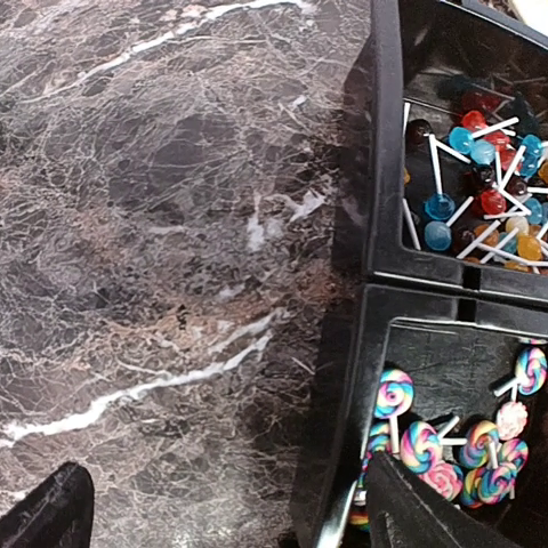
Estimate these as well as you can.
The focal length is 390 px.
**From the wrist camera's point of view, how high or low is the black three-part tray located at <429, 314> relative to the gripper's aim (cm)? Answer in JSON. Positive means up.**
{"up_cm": 3.5}

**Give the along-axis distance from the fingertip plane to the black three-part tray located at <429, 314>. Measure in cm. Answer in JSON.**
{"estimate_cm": 2.6}

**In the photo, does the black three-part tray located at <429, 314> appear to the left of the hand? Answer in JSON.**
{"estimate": false}

